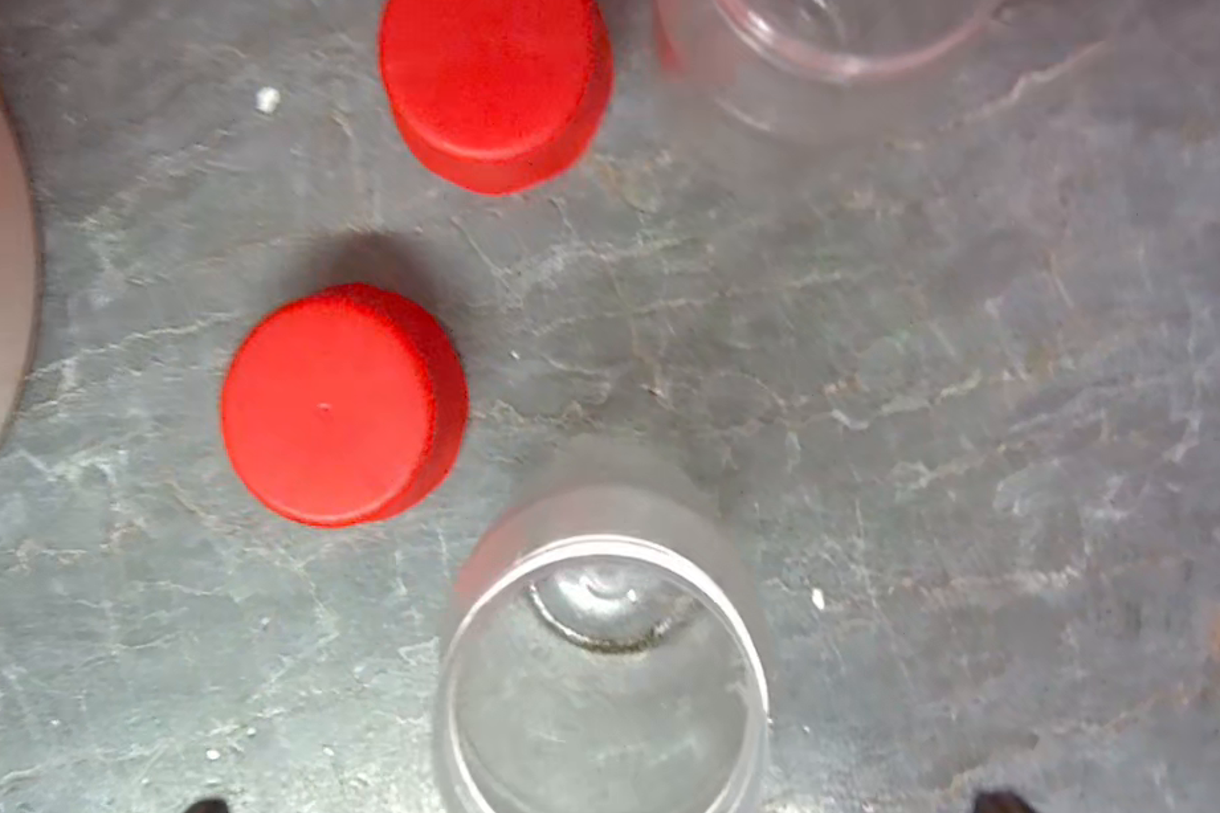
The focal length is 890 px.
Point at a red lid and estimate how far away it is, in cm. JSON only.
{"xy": [489, 29], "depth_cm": 25.8}
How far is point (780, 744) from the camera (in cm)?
28.8
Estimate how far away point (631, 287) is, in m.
0.288
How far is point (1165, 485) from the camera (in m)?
0.283
